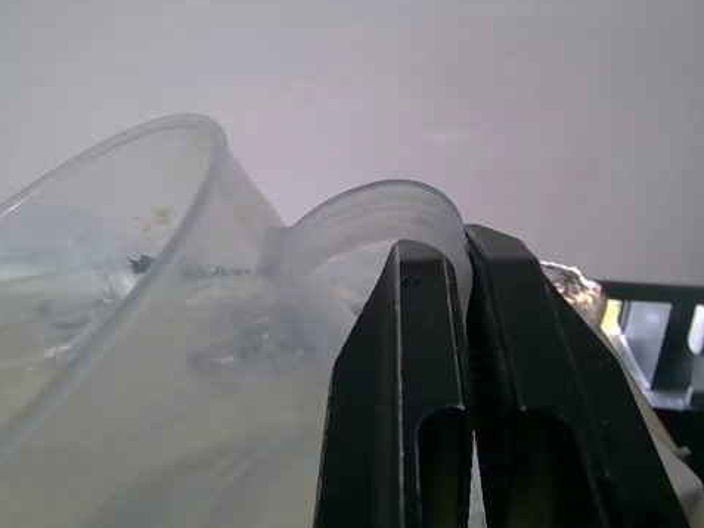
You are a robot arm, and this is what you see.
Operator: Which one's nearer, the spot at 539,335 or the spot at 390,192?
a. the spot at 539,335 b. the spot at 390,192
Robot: a. the spot at 539,335
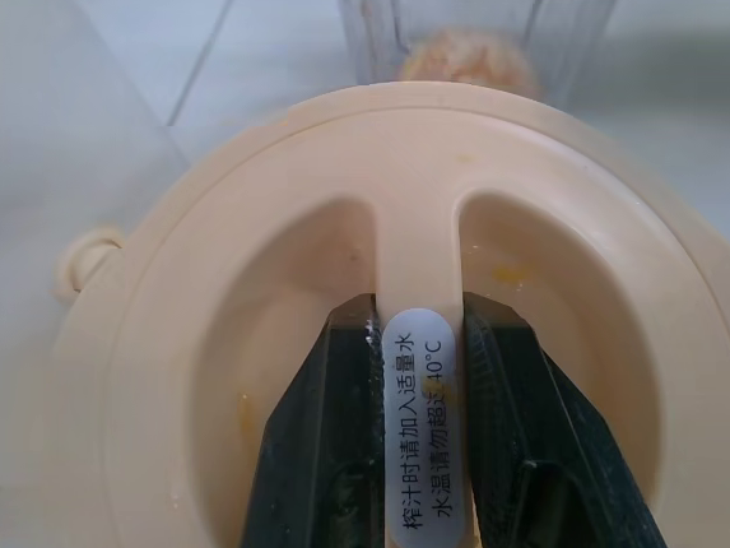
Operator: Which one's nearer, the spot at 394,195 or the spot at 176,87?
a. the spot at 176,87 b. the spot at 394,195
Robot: b. the spot at 394,195
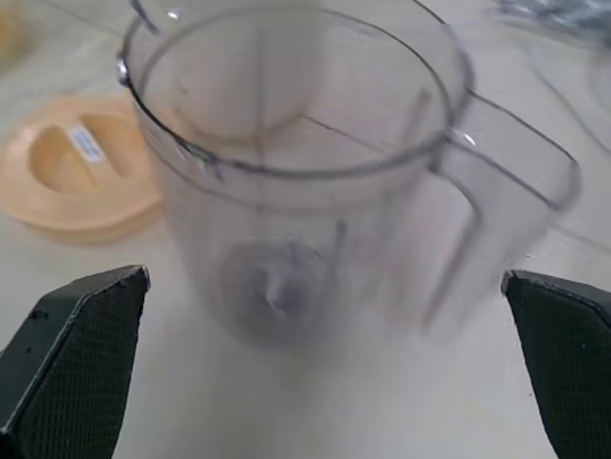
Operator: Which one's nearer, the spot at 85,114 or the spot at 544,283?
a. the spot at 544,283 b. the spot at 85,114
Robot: a. the spot at 544,283
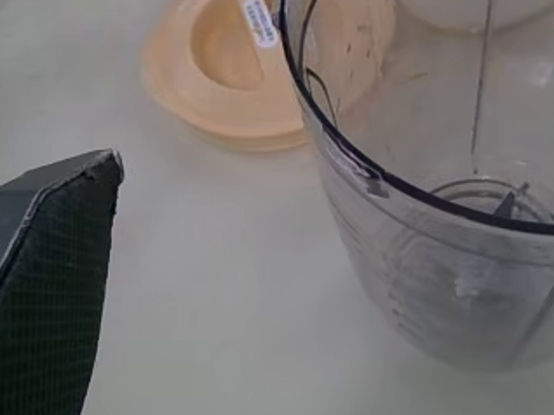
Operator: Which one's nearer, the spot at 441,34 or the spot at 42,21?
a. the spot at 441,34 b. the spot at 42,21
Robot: a. the spot at 441,34
